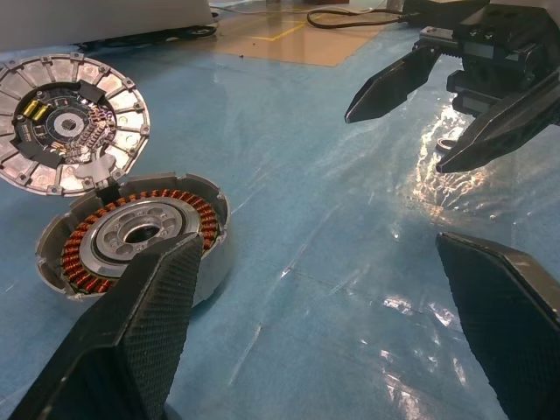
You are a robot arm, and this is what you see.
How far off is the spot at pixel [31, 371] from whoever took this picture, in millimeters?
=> The depth is 152 mm.
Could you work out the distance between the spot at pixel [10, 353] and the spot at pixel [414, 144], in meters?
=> Around 0.306 m, point to point.
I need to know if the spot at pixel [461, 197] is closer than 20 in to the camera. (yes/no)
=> yes
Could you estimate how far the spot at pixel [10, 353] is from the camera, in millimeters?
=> I'd estimate 160 mm.
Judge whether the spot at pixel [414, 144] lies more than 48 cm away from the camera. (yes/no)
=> no
